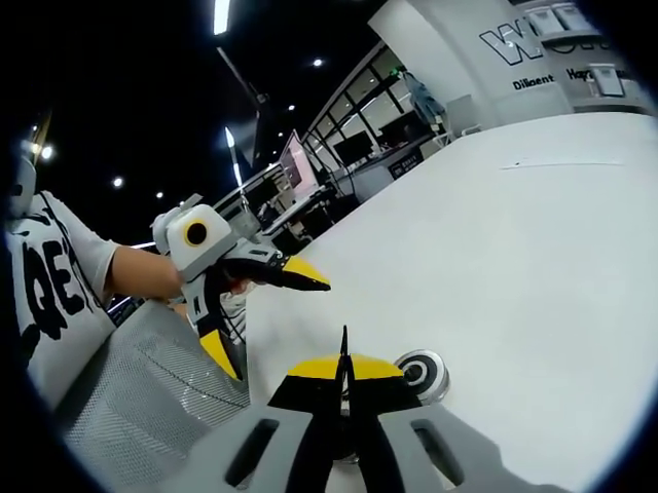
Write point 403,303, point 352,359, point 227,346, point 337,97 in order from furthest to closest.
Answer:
point 337,97 > point 403,303 > point 227,346 > point 352,359

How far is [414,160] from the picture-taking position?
70.18 inches

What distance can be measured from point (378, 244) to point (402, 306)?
18.0cm

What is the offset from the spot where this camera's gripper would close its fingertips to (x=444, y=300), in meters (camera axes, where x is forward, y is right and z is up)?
(0.062, 0.098, 0.018)

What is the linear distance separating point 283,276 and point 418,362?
0.14m

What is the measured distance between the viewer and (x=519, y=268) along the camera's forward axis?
151 millimetres

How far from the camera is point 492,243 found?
20.2 cm

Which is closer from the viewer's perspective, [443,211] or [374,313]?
[374,313]

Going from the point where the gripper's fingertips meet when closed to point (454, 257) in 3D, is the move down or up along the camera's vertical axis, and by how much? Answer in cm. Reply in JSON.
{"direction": "up", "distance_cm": 5.8}

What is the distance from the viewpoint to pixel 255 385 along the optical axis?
0.750 feet

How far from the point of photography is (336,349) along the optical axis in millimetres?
217

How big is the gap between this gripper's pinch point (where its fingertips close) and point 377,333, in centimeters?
9.0

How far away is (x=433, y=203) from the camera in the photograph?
0.40 metres

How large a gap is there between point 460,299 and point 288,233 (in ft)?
9.45

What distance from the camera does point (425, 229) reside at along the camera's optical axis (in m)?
0.33

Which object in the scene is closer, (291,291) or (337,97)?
(291,291)

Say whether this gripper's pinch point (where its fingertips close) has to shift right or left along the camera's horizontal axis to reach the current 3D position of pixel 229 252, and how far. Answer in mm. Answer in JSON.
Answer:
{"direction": "left", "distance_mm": 129}

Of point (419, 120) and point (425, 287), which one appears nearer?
point (425, 287)

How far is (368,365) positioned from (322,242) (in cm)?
54.4

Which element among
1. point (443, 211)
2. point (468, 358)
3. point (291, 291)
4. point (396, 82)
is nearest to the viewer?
point (468, 358)

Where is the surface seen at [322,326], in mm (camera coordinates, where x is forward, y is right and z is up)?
(271, -20, -93)

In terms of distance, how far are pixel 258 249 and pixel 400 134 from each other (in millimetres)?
2360

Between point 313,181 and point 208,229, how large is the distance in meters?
0.55

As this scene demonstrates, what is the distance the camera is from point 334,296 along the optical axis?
0.32 metres

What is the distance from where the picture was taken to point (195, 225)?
0.19 m

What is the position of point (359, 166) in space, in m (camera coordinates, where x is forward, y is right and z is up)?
(2.117, 0.225, 0.898)

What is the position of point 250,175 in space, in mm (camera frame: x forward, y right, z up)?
(3585, -1590, 1445)
